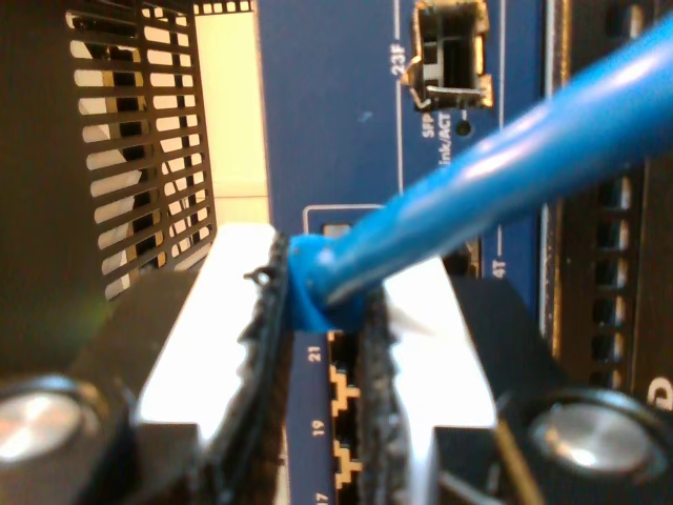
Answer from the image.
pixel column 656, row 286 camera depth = 9 cm
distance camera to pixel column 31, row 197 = 28 cm
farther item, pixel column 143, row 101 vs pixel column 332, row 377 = pixel column 143, row 101
